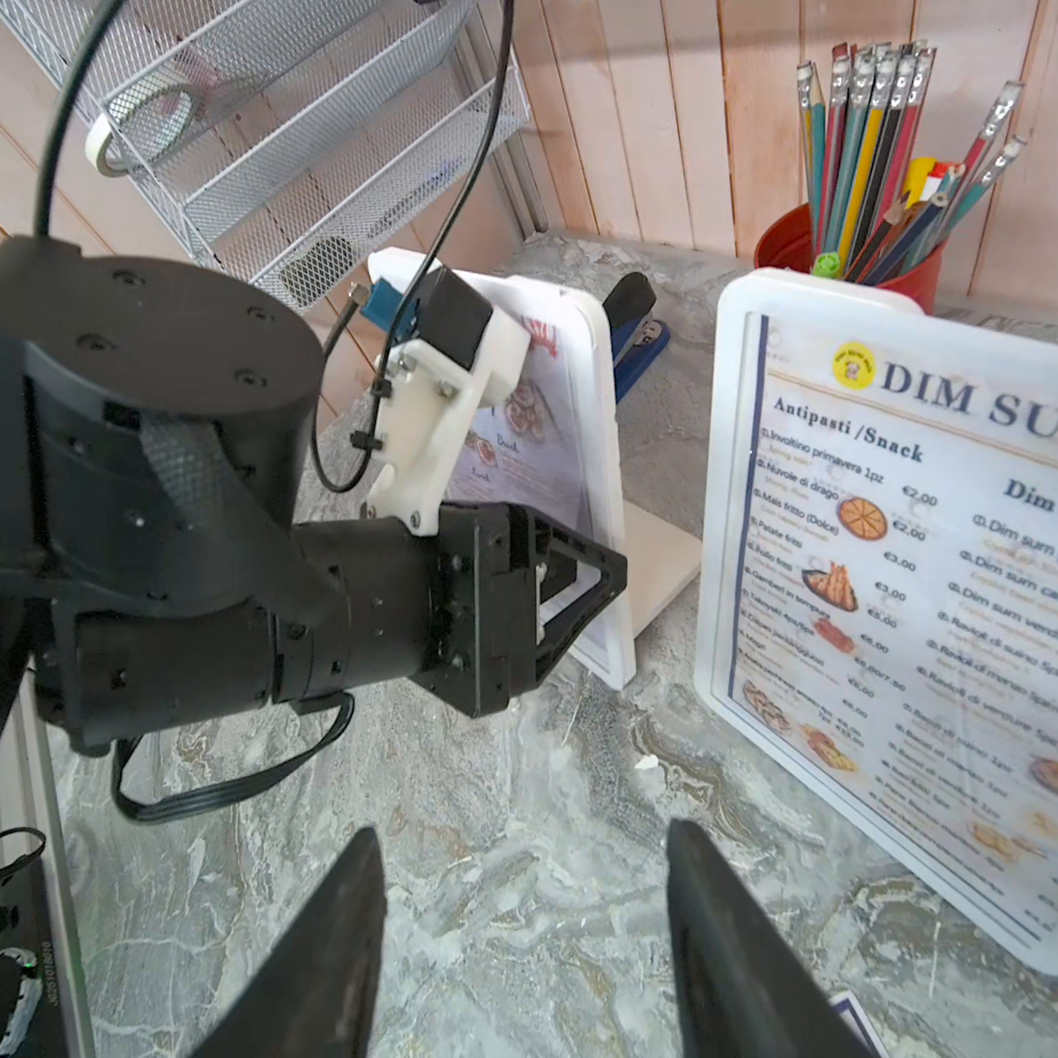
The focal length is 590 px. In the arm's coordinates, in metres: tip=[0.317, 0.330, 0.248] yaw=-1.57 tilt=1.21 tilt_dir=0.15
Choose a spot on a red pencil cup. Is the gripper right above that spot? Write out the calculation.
Red pencil cup: pixel (854, 248)
Where the gripper would land: (729, 1000)
Gap right in the picture ≈ 0.150 m
Gap up in the picture ≈ 0.306 m
Picture right, in the arm's axes = (cos(yaw), sin(yaw)) = (cos(-1.57), sin(-1.57)) = (0.001, -1.000)
Picture up, in the arm's axes = (-sin(yaw), cos(yaw)) = (1.000, 0.001)
Move = gap right × picture right + gap up × picture up = 0.150 × (0.001, -1.000) + 0.306 × (1.000, 0.001) = (0.306, -0.150) m
Target = tip + move = (0.317, 0.330) + (0.306, -0.150) = (0.623, 0.180) m
Distance to move = √(0.306² + (-0.150)²) = 0.341 m
Lined up (within 0.02 m)? 0.341 ≥ 0.02, so no
